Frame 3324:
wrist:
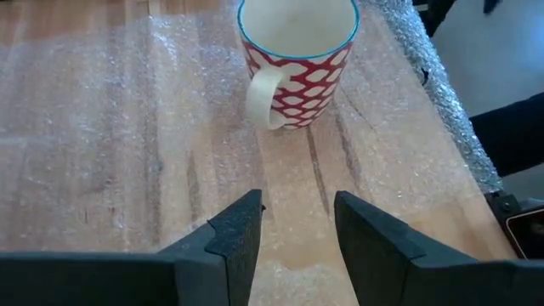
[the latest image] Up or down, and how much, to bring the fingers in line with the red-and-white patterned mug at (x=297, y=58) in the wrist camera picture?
Up: 53 mm

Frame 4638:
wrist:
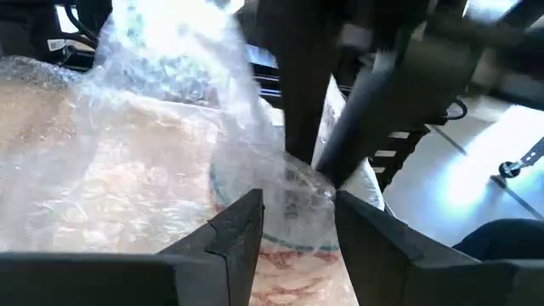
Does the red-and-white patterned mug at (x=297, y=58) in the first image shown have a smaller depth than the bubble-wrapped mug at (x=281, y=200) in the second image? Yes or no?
No

